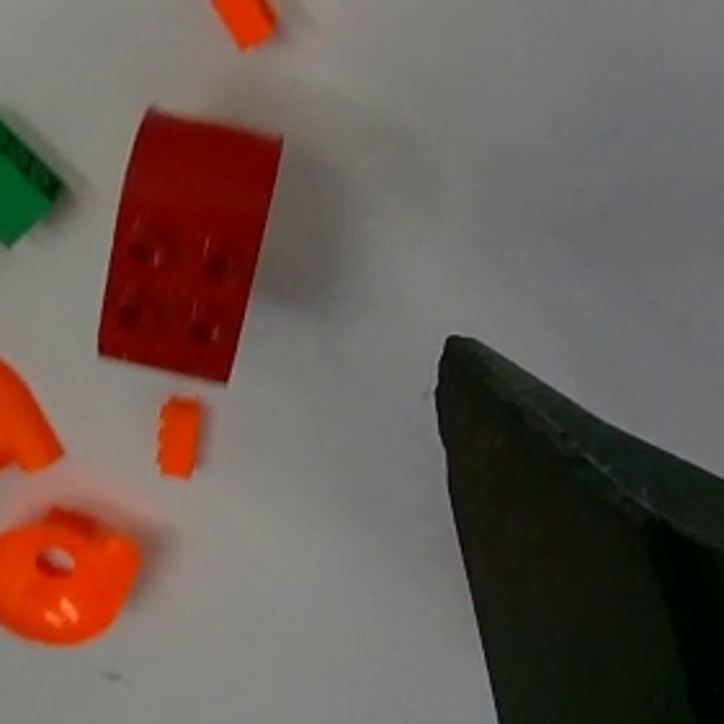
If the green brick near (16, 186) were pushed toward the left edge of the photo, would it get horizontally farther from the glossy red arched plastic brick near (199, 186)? yes
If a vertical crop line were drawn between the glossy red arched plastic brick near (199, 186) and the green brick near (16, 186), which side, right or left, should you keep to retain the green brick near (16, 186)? left
